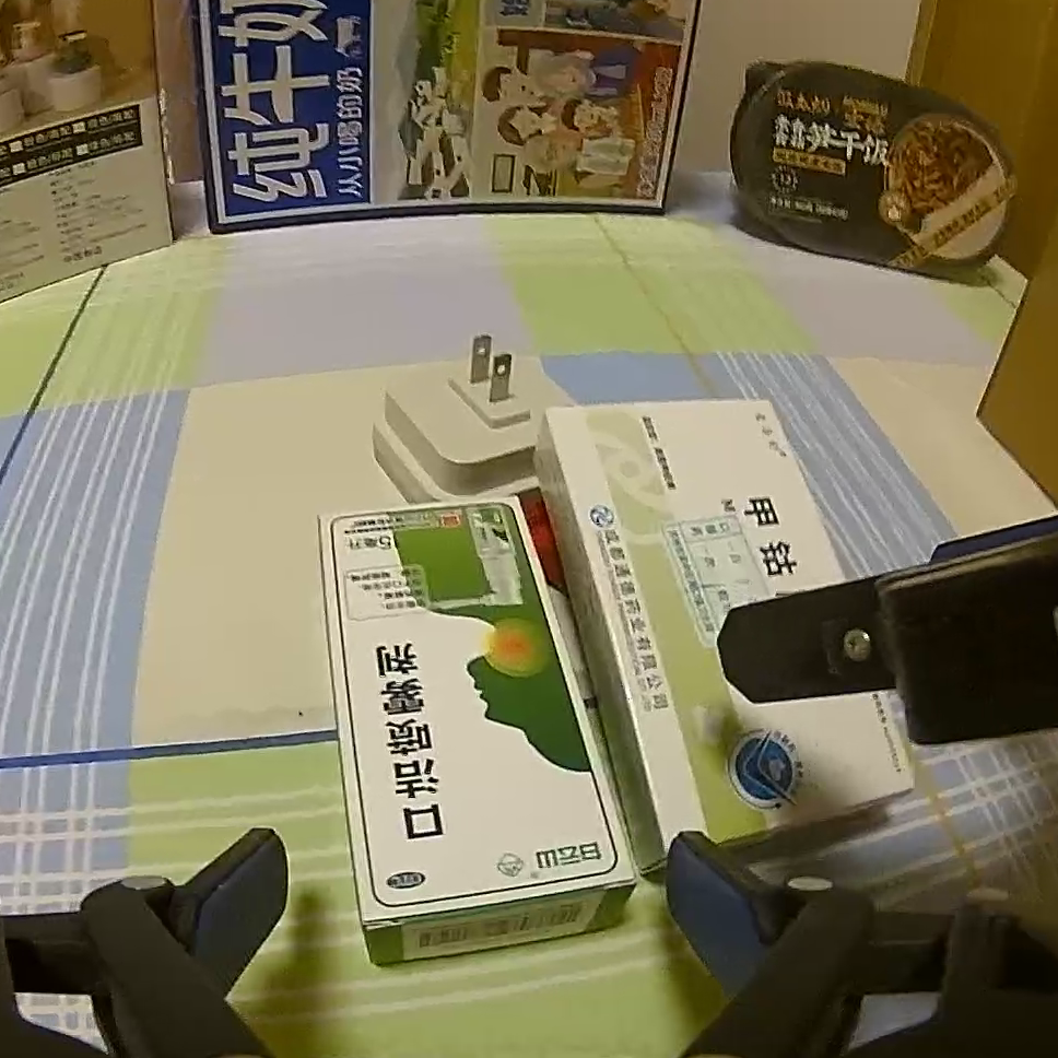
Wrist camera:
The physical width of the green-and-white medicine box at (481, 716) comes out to 5.5 cm.
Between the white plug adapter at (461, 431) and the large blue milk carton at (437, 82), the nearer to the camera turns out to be the white plug adapter.
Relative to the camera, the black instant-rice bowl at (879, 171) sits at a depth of 40.3 cm.
